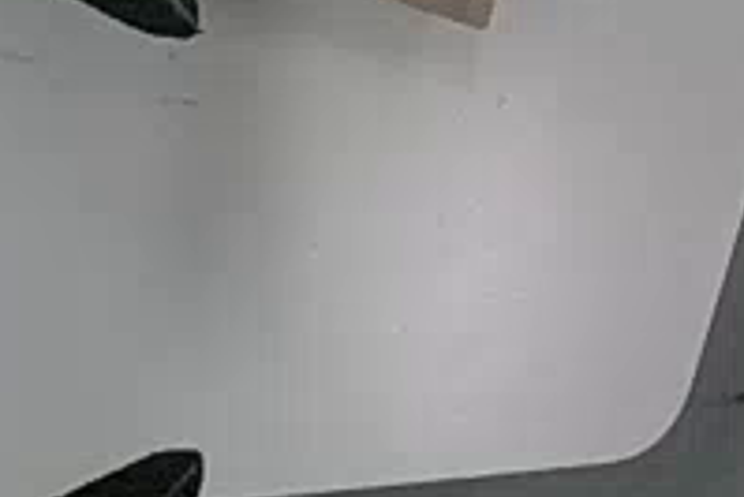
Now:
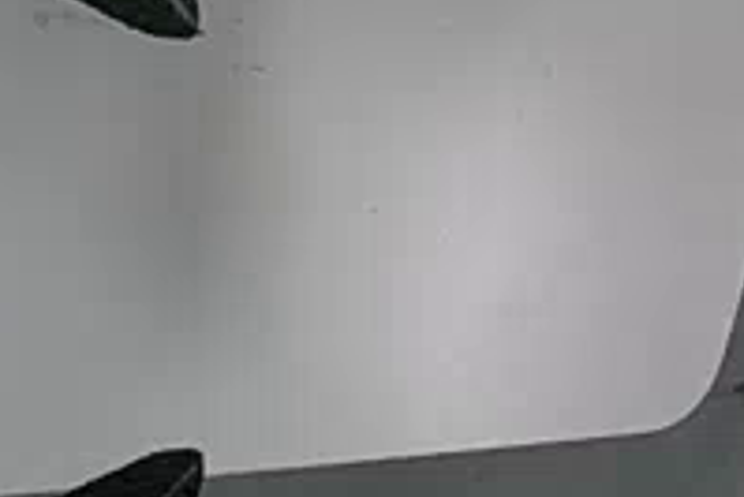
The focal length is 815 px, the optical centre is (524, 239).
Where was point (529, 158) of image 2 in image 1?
[474, 187]
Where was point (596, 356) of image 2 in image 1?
[549, 388]
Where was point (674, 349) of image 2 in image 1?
[635, 380]
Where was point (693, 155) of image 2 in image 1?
[654, 182]
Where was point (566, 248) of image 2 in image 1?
[516, 278]
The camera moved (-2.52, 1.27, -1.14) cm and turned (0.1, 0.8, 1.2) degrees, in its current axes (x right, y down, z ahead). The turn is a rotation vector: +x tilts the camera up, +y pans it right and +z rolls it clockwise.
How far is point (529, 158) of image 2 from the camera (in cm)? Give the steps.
Match in image 1: (474, 187)
Lens distortion: small
With the camera's turn undone = (474, 187) rotated by (-0.1, -0.8, -1.2) degrees = (462, 190)
Shift in x = 462 - 529 = -67 px
Pixels from centre = 462 - 524 = -62 px
Depth = (focal length * move right - pixels from centre * move ahead) / shift = (815 * (-2.52) - (-62) * (-1.14)) / (-67) = (-2053.8 - 70.68) / (-67) = -2124.48 / (-67) = 31.7 cm
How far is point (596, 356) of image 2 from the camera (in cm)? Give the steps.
Match in image 1: (549, 388)
Lens distortion: small
With the camera's turn undone = (549, 388) rotated by (-0.1, -0.8, -1.2) degrees = (541, 389)
Shift in x = 541 - 596 = -55 px
Pixels from centre = 541 - 524 = 17 px
Depth = (focal length * move right - pixels from centre * move ahead) / shift = (815 * (-2.52) - 17 * (-1.14)) / (-55) = (-2053.8 - (-19.38)) / (-55) = -2034.42 / (-55) = 37.0 cm
